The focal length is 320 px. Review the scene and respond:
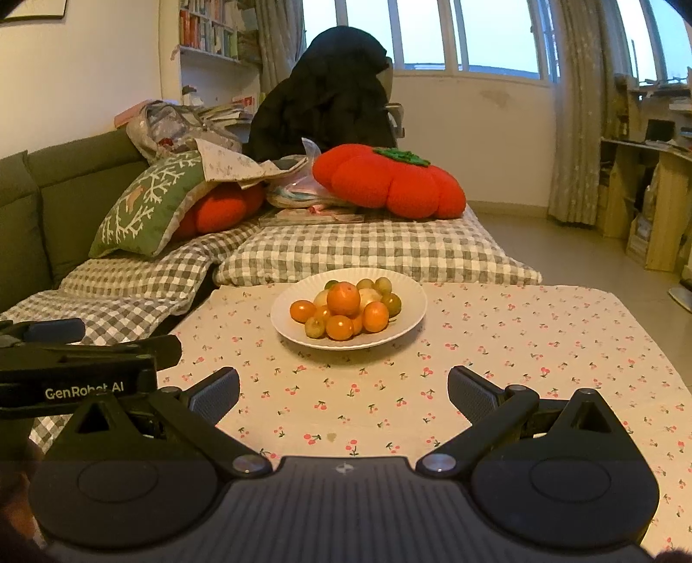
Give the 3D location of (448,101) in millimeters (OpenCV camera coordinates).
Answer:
(754, -1388, 1943)

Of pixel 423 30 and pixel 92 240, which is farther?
pixel 423 30

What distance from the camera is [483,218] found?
84.49 inches

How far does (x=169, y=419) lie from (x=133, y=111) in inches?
56.53

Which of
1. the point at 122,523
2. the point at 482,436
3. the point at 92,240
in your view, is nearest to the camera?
the point at 122,523

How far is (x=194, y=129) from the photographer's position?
1049 millimetres

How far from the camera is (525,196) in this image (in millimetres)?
2087

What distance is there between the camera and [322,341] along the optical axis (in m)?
0.390

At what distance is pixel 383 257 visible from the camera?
56.5 cm

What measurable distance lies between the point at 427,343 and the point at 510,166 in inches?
86.91

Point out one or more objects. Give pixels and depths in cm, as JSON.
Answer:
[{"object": "biggest orange fruit", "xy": [344, 299], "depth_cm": 38.9}, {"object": "table", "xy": [541, 347], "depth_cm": 37.4}]

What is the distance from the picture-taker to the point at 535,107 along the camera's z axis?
1737 millimetres

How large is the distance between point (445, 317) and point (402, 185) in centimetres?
30.3

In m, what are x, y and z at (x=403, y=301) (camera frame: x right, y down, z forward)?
(0.085, 0.010, 0.456)

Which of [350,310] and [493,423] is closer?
[493,423]

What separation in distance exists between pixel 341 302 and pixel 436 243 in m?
0.264

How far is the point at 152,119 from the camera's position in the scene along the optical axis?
893 millimetres

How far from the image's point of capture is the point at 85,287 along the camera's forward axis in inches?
24.17
